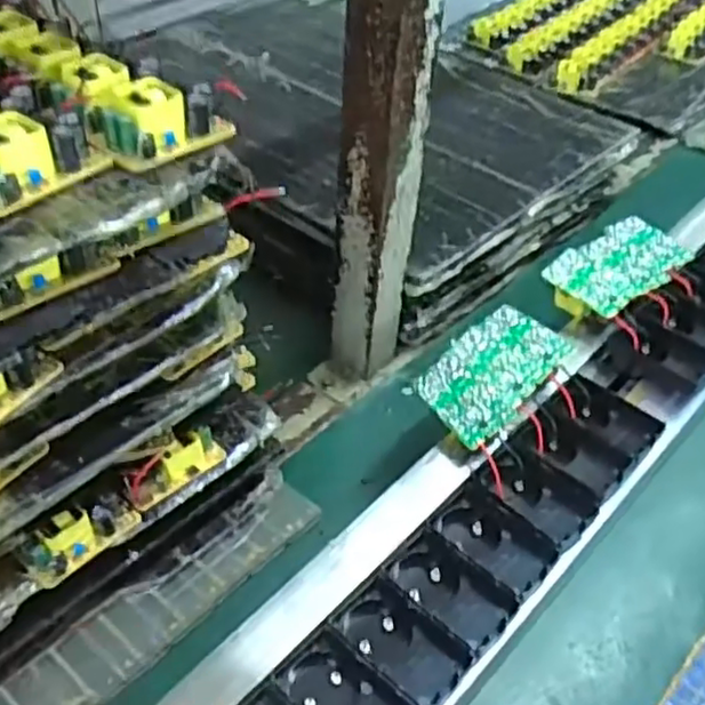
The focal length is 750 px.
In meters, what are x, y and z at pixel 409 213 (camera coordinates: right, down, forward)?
(0.038, -0.091, 0.533)

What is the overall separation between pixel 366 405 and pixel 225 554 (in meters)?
0.172

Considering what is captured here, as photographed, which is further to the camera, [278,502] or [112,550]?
[278,502]

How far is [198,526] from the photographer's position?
0.480m

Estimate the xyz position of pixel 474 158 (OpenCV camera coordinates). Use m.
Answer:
(0.109, -0.170, 0.717)

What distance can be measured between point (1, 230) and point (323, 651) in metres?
0.252

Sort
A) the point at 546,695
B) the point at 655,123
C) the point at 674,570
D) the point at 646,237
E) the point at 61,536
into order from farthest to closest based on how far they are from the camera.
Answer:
the point at 655,123
the point at 646,237
the point at 674,570
the point at 546,695
the point at 61,536

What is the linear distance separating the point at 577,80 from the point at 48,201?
2.519 feet

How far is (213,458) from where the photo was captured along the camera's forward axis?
1.493ft

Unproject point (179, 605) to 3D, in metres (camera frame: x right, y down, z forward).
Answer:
(-0.107, 0.156, 0.446)

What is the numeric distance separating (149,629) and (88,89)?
0.296 m

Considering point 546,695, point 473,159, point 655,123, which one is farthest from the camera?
point 655,123

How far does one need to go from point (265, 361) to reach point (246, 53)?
1.168ft

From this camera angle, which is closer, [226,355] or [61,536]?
[61,536]

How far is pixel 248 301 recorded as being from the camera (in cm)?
70.6

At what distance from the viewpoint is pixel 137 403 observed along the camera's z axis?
0.417 meters

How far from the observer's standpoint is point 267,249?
68.0 cm

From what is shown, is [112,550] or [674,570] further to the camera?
[674,570]

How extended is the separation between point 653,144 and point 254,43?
1.490ft

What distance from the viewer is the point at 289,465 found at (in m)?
0.541

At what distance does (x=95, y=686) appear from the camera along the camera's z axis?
406 millimetres

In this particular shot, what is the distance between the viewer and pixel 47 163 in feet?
1.140

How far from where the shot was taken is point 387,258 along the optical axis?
0.538 metres
